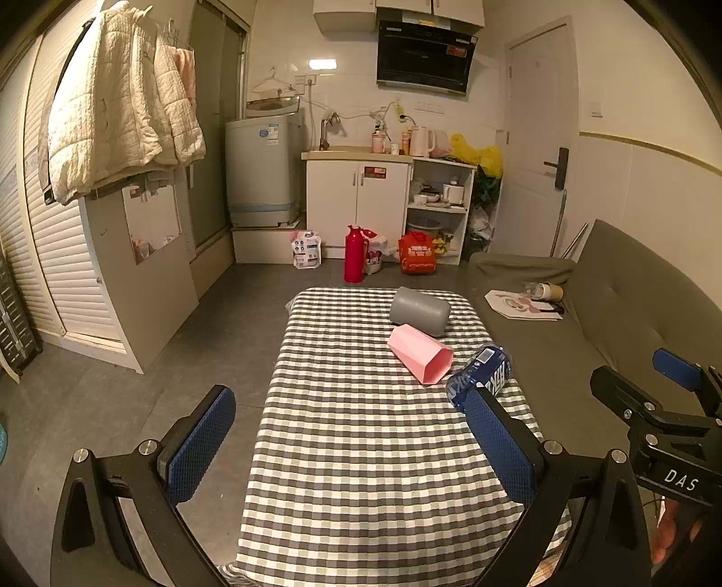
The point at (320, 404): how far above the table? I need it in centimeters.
~0 cm
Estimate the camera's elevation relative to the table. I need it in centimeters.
~32 cm
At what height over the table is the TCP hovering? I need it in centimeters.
~22 cm
